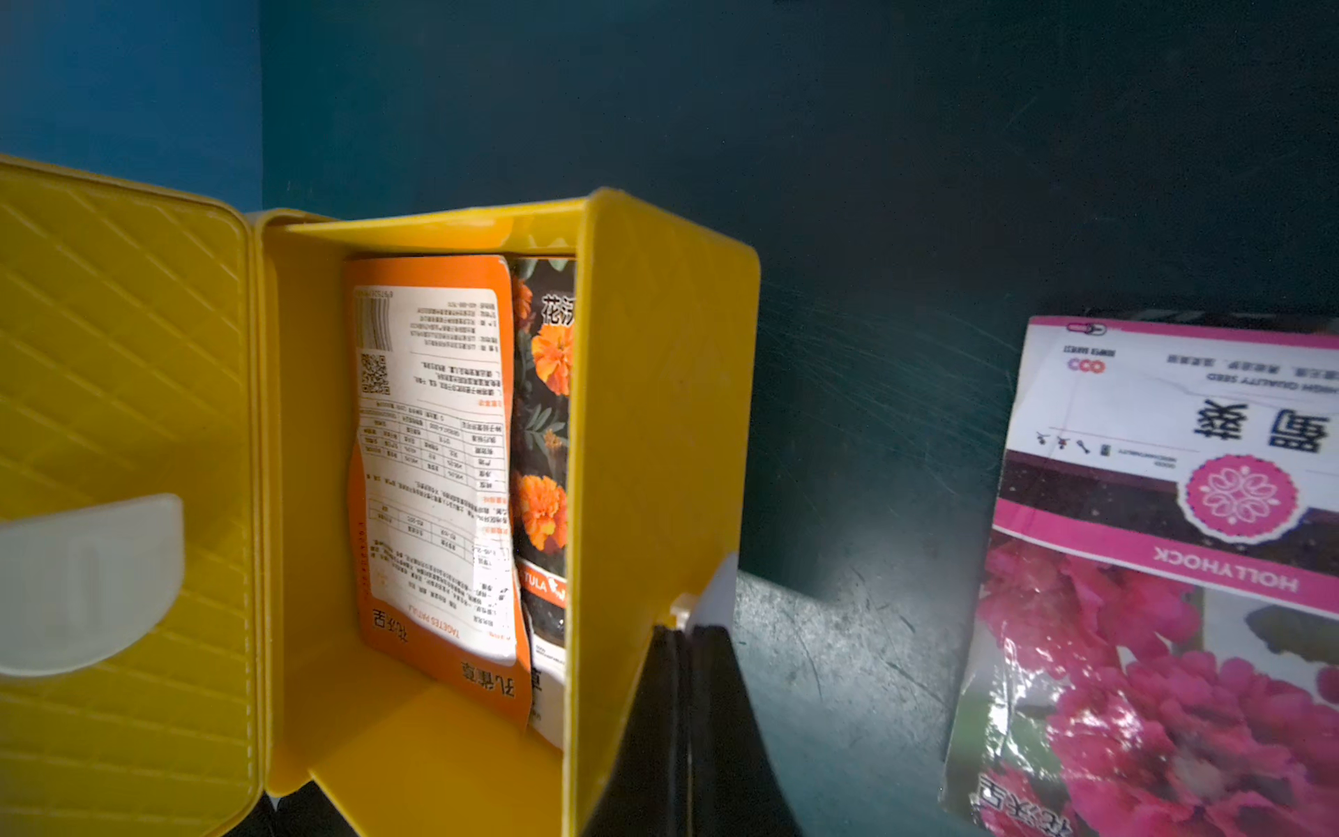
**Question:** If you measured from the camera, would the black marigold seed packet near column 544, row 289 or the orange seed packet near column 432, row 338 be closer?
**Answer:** The black marigold seed packet.

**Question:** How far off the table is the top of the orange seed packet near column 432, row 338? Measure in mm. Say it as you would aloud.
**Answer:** One hundred fourteen millimetres.

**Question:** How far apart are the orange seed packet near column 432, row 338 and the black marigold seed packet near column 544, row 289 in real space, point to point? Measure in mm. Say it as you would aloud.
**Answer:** Fifty-five millimetres.

